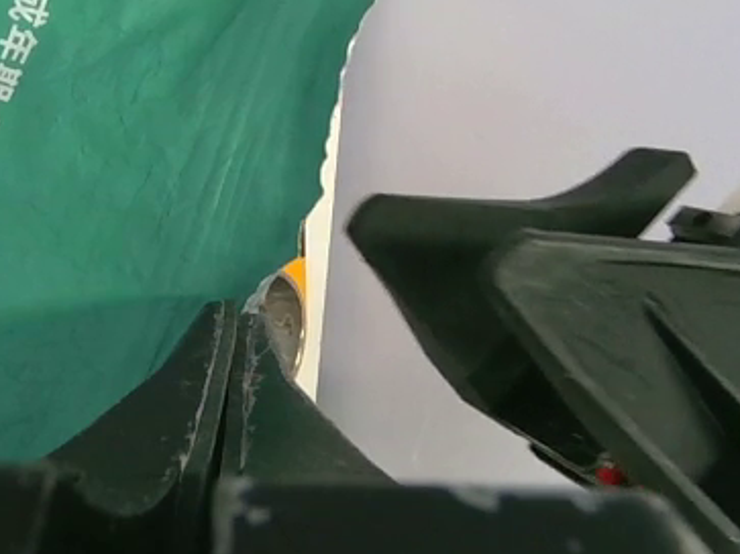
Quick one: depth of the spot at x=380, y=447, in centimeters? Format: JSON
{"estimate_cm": 95.3}
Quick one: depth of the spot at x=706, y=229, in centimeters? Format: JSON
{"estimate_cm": 24.9}
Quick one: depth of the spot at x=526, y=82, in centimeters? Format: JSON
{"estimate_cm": 84.6}
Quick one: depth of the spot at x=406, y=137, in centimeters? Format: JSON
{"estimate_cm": 90.5}
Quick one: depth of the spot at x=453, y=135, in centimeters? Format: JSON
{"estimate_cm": 88.2}
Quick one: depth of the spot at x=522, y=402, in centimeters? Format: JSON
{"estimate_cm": 23.3}
